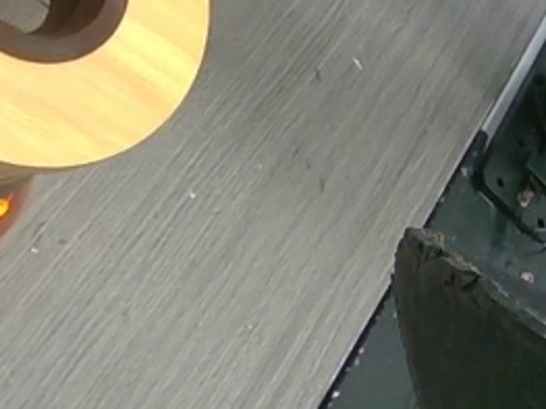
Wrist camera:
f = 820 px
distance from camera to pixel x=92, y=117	226 mm
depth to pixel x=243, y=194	470 mm
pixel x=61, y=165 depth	218 mm
